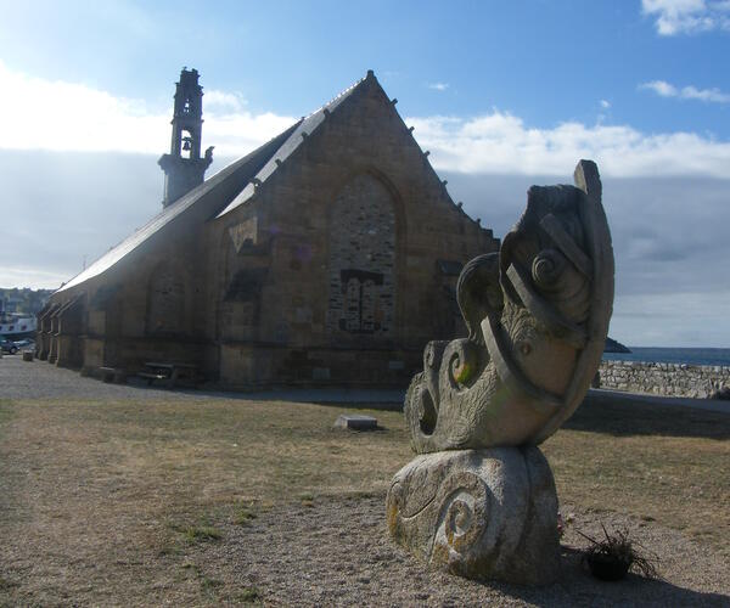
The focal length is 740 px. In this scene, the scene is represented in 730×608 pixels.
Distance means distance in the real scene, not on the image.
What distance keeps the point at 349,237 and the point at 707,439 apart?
1240 centimetres

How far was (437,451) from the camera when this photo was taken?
5.23 meters

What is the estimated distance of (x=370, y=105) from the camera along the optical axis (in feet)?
72.5

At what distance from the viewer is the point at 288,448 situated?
31.8 ft

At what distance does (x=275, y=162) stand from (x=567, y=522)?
17503 millimetres

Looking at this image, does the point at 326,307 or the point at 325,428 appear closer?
the point at 325,428

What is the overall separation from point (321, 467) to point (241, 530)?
9.38ft

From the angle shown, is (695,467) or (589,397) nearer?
(695,467)

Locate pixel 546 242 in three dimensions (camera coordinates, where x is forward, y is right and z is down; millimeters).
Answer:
(4504, 1110, -375)

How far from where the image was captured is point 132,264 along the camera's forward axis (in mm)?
23000

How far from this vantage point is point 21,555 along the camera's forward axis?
4.70 meters

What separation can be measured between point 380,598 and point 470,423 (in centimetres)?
126

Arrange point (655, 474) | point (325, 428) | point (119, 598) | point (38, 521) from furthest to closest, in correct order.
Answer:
1. point (325, 428)
2. point (655, 474)
3. point (38, 521)
4. point (119, 598)

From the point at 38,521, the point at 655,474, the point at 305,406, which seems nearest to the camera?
the point at 38,521

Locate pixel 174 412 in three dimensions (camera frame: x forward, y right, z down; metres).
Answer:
(13.36, -3.45, 1.97)

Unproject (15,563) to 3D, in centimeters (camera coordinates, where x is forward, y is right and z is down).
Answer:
(453, -215, 159)

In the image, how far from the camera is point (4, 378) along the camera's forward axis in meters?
21.2

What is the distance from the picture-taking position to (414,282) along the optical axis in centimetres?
2227

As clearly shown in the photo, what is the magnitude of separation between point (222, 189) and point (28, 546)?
22.2 metres

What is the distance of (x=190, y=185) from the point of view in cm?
4034

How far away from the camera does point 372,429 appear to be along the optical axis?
11766mm

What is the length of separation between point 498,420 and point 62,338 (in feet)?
88.3

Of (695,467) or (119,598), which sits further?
(695,467)
